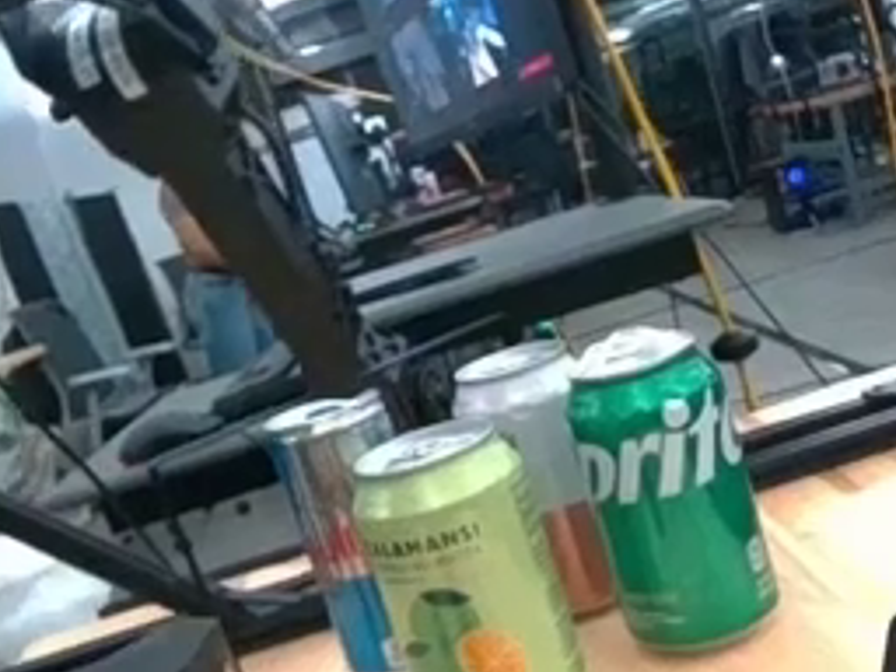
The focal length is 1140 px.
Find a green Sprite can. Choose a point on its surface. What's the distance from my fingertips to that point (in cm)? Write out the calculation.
Where the fingertips would meet: pixel (570, 654), depth: about 10.9 cm
Green Sprite can: pixel (673, 491), depth: about 44.6 cm
Forward = object depth - fingertip depth = 44.6 - 10.9 = 33.7 cm
Right of the fingertips: about 7.3 cm
Down from the fingertips: about -0.7 cm
Straight-line distance = sqrt(forward^2 + right^2 + down^2) = sqrt(33.7^2 + 7.3^2 + (-0.7)^2) = 34.5 cm
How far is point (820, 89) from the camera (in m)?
4.85
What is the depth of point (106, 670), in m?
0.09
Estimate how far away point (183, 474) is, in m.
1.14
